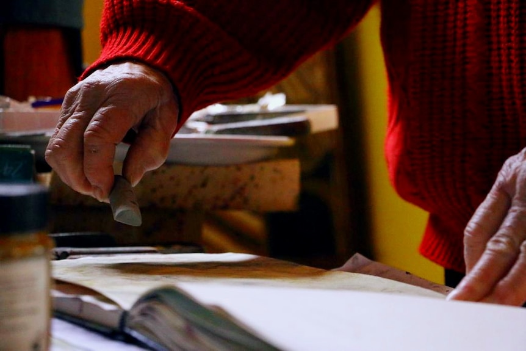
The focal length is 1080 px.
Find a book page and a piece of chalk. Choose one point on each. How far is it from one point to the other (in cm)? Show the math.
Book page: pixel (210, 268), depth ≈ 91.9 cm
Piece of chalk: pixel (124, 202), depth ≈ 90.8 cm
Offset across the image ≈ 9.1 cm
Depth offset = 91.9 − 90.8 = 1.1 cm
Total distance = √(offset across the image² + depth offset²) = √(9.1² + 1.1²) = 9.2 cm
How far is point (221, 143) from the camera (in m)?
1.241
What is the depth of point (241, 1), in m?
1.093
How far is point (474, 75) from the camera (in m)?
1.098
